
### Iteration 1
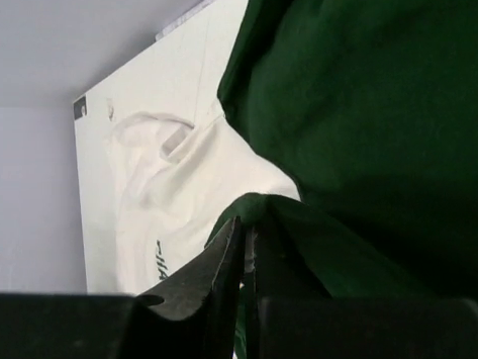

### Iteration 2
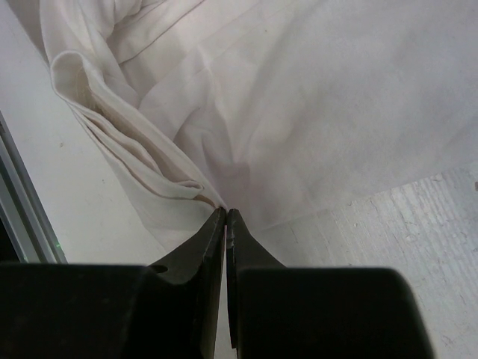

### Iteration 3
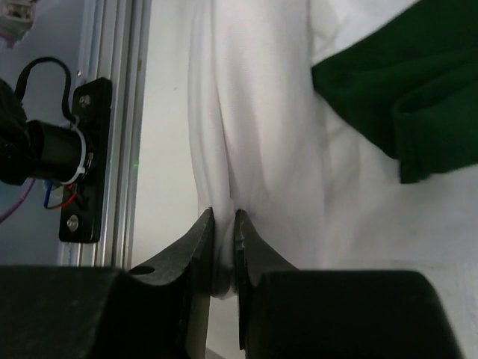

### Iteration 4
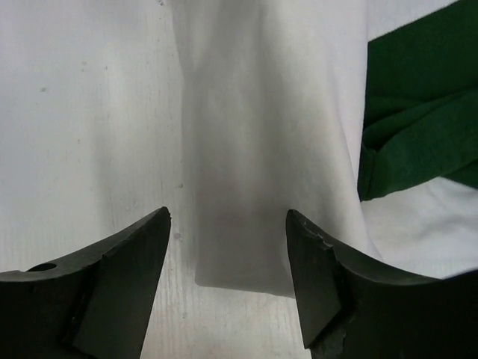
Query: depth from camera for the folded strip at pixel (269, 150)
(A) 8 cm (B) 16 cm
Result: (B)
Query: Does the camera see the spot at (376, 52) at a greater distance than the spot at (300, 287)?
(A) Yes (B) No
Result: (A)
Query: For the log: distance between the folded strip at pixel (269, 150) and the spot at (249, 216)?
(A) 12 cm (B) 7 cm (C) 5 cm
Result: (C)
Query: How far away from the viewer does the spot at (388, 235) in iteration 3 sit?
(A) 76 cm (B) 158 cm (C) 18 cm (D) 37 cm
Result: (C)
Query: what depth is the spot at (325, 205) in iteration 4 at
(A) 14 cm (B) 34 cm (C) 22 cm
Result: (A)
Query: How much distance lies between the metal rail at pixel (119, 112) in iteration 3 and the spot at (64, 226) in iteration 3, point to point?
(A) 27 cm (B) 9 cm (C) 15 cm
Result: (C)
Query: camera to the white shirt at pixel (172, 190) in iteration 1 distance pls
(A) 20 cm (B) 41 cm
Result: (B)
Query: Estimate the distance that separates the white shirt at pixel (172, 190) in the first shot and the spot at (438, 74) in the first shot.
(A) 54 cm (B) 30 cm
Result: (B)
